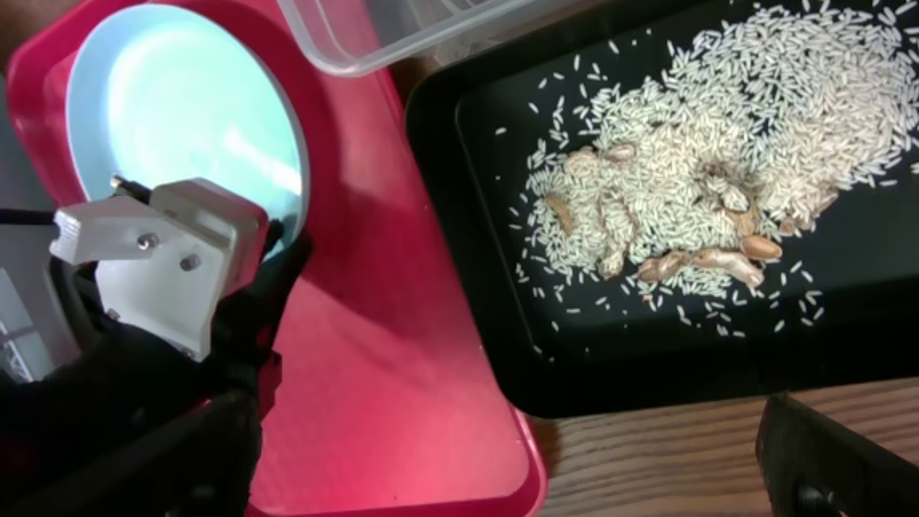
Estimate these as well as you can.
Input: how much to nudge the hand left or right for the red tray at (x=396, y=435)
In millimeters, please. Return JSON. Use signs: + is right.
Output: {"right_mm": -79}
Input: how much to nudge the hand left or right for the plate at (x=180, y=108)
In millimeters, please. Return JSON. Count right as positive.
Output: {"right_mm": -214}
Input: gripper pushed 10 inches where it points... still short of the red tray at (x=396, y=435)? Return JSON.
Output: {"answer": false}
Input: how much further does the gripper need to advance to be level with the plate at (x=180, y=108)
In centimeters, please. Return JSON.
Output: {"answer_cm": 26.1}
